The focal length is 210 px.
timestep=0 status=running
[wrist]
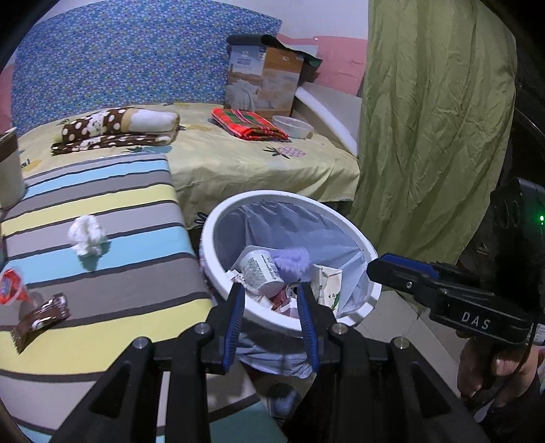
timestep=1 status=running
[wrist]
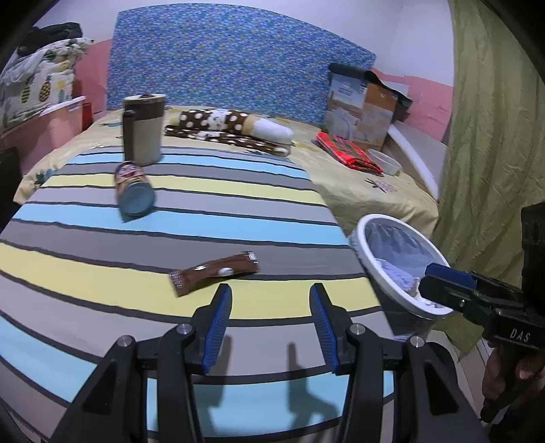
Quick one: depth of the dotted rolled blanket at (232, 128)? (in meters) 0.713 metres.
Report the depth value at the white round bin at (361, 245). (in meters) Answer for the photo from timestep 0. 0.304 metres.
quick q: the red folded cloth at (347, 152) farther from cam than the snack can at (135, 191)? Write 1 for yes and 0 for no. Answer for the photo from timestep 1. 1
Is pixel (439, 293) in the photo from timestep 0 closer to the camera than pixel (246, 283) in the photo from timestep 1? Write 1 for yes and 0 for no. 1
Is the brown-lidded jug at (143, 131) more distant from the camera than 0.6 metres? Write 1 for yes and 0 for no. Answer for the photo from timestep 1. 0
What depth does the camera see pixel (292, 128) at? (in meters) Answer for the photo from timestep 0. 1.002 metres.
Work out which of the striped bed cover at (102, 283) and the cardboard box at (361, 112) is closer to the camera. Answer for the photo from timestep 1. The striped bed cover.
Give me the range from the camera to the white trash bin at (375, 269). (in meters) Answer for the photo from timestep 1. 0.256 metres.
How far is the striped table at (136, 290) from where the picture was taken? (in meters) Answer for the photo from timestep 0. 0.162 metres.
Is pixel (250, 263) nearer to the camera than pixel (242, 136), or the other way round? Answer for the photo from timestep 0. Pixel (250, 263).
